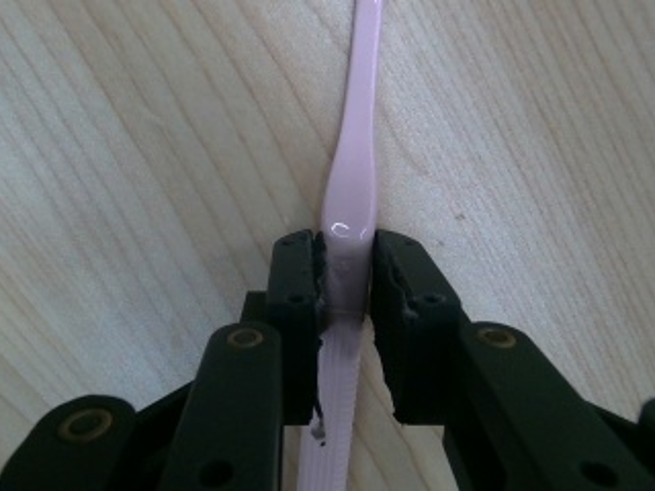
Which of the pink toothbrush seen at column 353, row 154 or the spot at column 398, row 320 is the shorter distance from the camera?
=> The spot at column 398, row 320.
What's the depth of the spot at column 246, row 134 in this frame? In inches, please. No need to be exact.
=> Roughly 4 inches.
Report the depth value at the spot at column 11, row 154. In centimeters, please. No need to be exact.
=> Roughly 10 centimeters.
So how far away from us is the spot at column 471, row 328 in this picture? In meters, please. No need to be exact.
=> Roughly 0.07 meters.
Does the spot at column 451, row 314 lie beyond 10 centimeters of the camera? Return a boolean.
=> False
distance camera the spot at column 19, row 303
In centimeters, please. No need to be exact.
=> Roughly 11 centimeters.
